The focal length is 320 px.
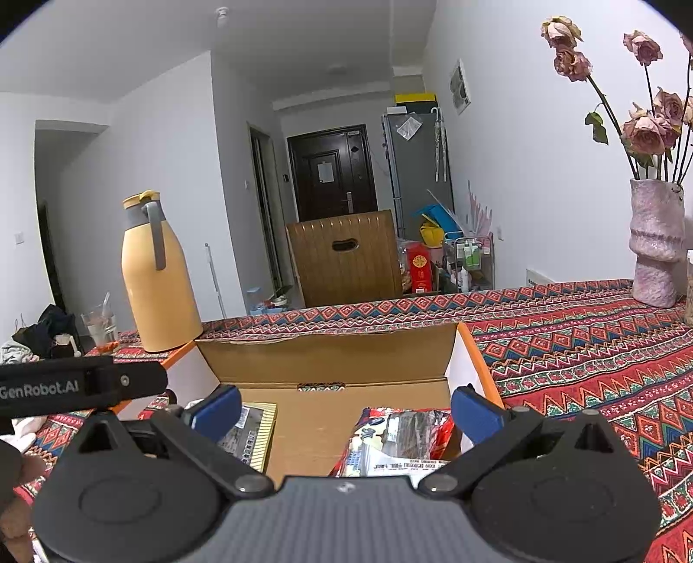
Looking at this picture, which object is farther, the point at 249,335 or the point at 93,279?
the point at 93,279

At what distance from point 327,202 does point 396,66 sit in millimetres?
2263

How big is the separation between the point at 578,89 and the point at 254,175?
10.458 feet

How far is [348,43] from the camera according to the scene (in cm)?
245.6

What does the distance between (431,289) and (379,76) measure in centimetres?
335.3

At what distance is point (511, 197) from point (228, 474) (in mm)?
1739

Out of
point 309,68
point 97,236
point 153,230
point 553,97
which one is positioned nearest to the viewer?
point 153,230

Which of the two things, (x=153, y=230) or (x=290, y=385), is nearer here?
(x=290, y=385)

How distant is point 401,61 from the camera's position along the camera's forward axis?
107.73 inches

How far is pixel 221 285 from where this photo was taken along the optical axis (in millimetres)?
2770

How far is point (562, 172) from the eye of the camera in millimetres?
886

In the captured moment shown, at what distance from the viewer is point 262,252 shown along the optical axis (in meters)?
3.34

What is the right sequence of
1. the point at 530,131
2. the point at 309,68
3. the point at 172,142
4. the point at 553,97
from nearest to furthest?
the point at 553,97 < the point at 530,131 < the point at 172,142 < the point at 309,68

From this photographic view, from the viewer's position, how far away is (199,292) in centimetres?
280.9

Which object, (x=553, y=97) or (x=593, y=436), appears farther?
(x=553, y=97)

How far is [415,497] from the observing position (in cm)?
5.2

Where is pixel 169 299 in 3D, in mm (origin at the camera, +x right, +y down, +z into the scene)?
(-335, -24, 540)

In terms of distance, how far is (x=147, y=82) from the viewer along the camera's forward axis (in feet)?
6.88

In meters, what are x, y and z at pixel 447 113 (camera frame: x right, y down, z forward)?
(0.847, -1.703, 2.278)

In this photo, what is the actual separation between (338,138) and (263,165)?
4.418 feet

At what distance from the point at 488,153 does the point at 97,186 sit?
3.64m

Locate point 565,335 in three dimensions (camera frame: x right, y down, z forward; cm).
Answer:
(30.9, 3.3, 38.4)

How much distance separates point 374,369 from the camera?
0.35 m
